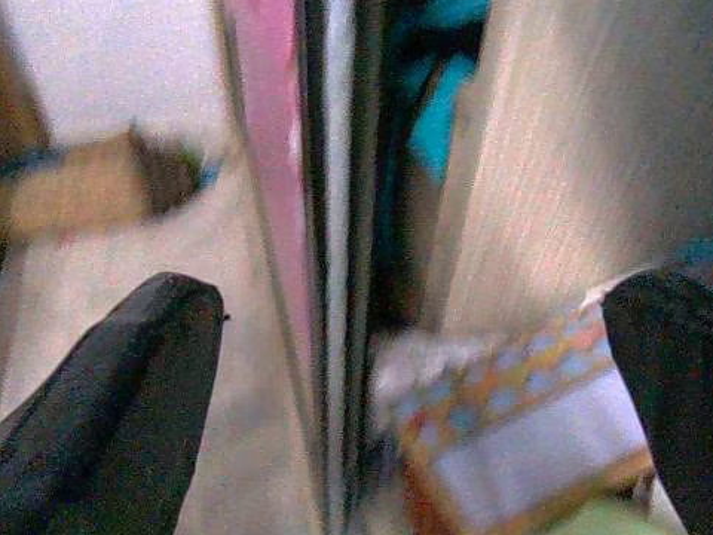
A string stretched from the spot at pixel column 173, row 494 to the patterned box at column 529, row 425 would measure 45 cm.
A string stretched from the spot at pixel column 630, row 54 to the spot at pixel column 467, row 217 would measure 17 cm.
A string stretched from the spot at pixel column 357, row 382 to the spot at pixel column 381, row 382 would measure 8 cm.
